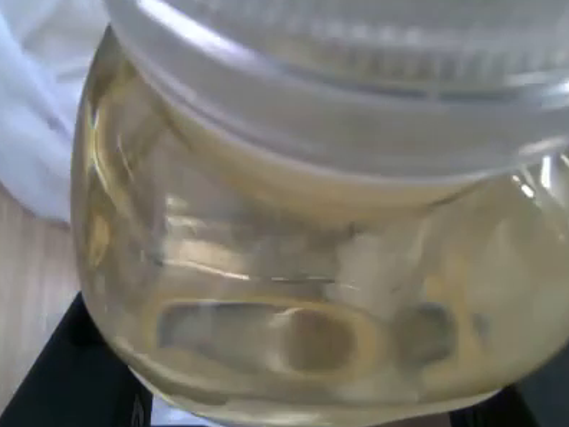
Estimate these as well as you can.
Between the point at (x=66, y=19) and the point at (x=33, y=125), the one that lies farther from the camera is the point at (x=66, y=19).
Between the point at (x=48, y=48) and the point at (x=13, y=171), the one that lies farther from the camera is the point at (x=48, y=48).
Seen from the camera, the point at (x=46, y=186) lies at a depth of 259mm.
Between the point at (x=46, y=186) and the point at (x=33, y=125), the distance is 34mm.
